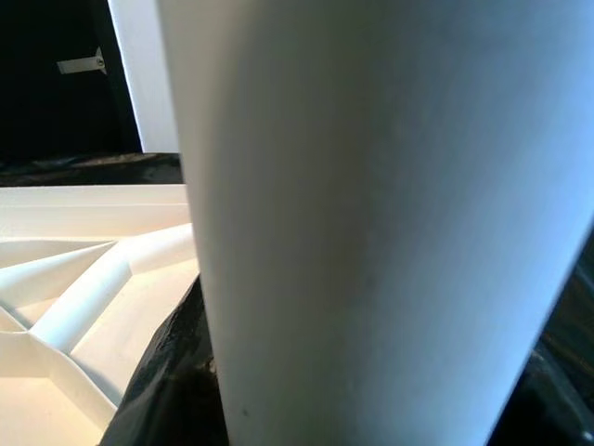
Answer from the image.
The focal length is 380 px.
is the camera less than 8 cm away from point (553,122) yes
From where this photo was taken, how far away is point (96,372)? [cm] 24.7 cm, roughly.
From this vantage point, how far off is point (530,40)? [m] It's 0.039 m away.
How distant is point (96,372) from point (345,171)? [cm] It comes to 26.9 cm.
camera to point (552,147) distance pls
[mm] Roughly 44 mm from the viewpoint.
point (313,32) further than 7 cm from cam no
